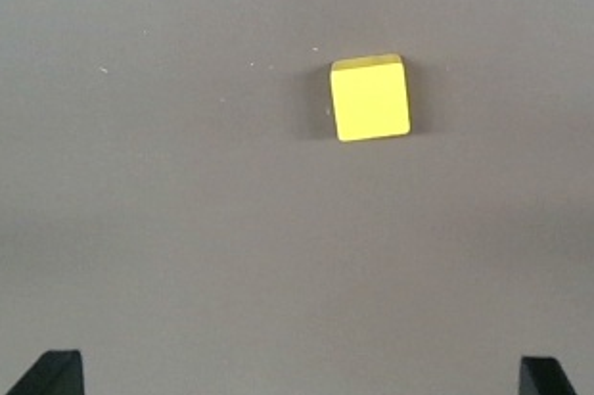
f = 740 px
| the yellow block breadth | 1.8 inches |
